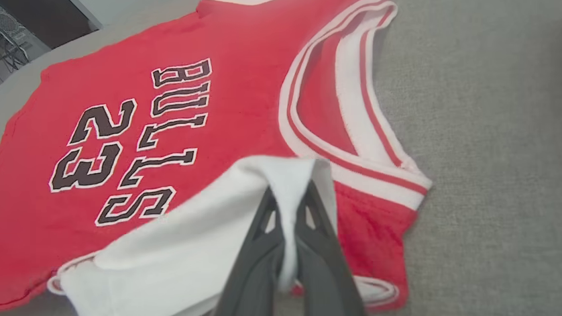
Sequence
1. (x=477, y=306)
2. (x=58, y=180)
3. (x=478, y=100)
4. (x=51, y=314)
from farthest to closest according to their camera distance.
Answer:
1. (x=58, y=180)
2. (x=51, y=314)
3. (x=478, y=100)
4. (x=477, y=306)

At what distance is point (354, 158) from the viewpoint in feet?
0.569

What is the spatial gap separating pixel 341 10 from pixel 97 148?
23.0 cm

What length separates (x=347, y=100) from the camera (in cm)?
19.8

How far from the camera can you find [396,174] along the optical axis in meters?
0.162

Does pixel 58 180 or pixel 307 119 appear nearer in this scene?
pixel 307 119

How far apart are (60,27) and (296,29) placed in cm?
167.9

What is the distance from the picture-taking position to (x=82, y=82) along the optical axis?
0.376 meters

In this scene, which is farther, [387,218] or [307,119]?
[307,119]

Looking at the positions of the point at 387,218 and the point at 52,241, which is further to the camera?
the point at 52,241

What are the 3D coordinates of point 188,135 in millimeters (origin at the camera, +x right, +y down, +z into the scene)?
(-68, -17, 244)

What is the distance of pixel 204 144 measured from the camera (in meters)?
0.232

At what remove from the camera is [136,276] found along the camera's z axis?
5.17 inches

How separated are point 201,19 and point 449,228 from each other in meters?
0.303

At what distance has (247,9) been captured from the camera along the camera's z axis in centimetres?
30.6

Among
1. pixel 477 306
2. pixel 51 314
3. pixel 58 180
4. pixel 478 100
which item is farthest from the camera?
pixel 58 180

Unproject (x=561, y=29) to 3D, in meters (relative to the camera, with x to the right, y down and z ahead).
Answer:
(0.153, -0.070, 0.173)

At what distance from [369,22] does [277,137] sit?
4.31 inches

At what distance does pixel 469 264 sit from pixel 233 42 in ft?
0.797

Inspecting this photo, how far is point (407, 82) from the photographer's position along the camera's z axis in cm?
19.3

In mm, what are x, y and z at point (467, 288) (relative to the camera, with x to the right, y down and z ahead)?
(78, 55, 136)

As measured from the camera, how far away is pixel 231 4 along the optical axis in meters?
0.320

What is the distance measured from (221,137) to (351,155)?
96 mm
